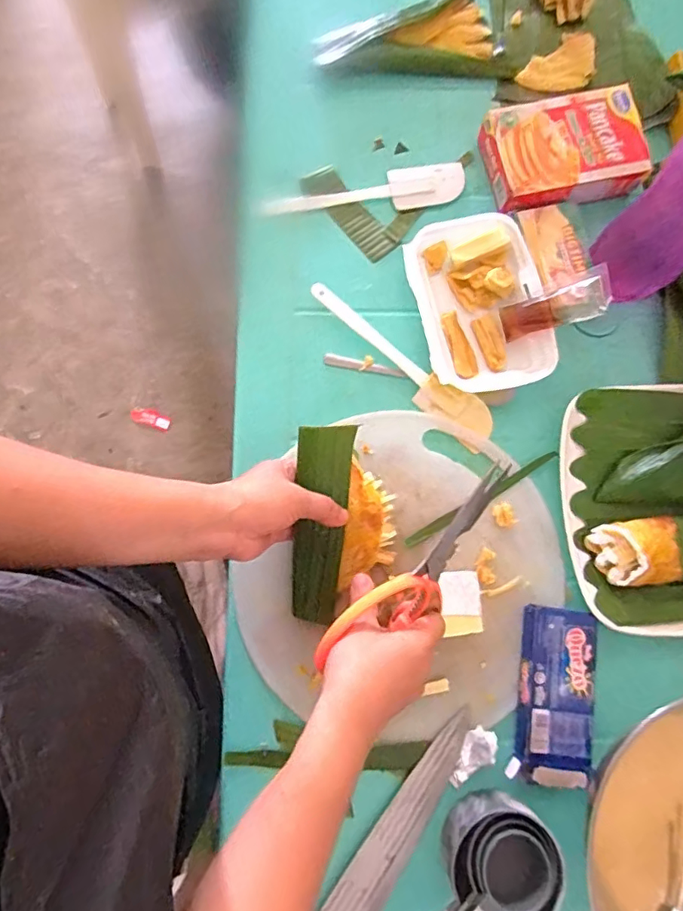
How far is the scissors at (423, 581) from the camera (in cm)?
40.6
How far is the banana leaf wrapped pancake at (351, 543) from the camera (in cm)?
47.9
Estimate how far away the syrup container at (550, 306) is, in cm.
52.4
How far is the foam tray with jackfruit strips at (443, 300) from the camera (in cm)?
54.3
